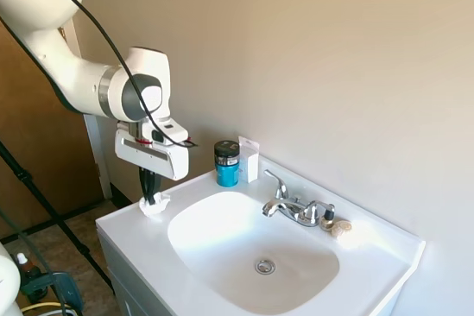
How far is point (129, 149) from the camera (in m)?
0.770
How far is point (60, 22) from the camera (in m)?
0.425
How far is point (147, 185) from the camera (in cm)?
79.4
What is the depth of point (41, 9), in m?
0.396
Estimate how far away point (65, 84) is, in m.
0.588
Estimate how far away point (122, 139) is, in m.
0.774
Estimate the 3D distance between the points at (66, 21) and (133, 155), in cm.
36.4
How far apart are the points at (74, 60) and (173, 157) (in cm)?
24.2
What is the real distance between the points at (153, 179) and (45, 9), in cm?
41.7
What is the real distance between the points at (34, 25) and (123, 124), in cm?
35.9
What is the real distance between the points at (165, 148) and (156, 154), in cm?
4.7
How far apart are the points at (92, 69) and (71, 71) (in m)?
0.036
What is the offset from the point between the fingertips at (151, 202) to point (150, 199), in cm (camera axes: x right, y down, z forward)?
0.4, -0.9, -2.0
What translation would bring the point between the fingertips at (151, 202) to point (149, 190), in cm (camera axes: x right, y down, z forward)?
0.5, -2.9, -2.9
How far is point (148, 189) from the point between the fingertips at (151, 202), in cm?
4.3
